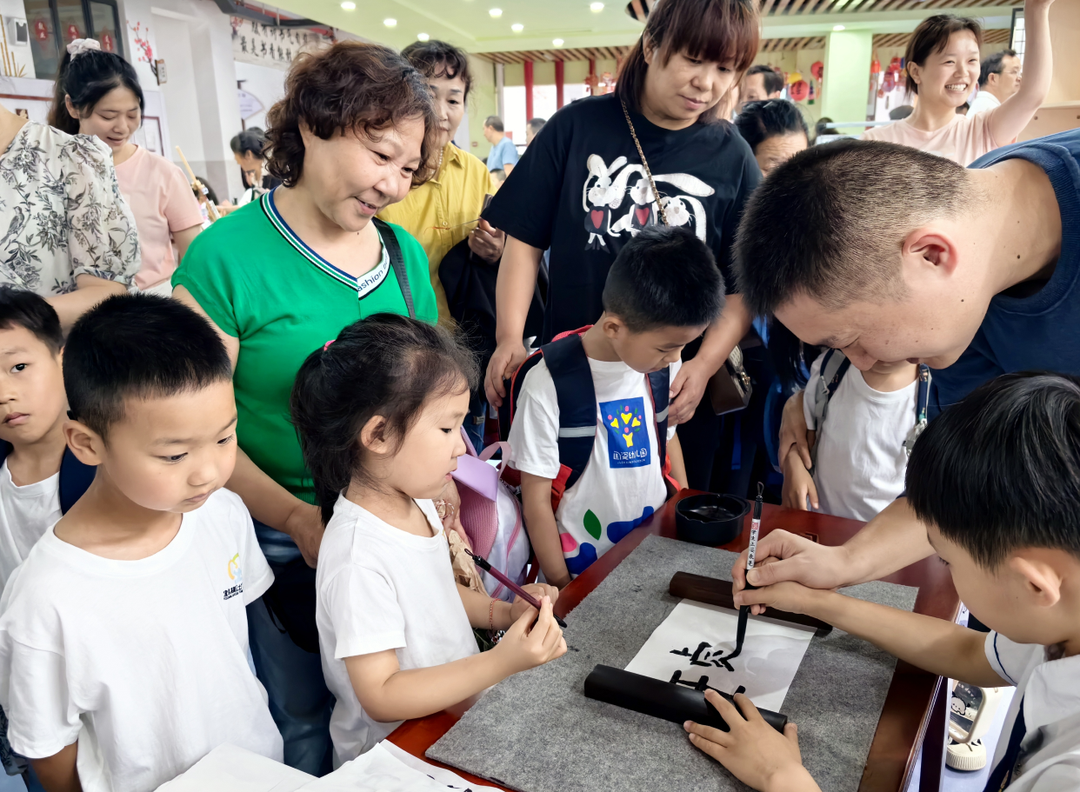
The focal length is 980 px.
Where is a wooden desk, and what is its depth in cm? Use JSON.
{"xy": [904, 690], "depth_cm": 125.8}
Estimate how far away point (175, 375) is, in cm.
128.5
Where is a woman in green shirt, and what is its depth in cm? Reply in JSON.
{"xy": [308, 306], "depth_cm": 153.4}
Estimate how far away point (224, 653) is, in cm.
135.8
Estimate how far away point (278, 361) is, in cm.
151.0
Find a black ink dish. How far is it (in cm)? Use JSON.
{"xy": [710, 519], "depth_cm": 168.2}
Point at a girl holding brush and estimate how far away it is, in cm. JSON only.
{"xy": [397, 534], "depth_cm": 137.6}
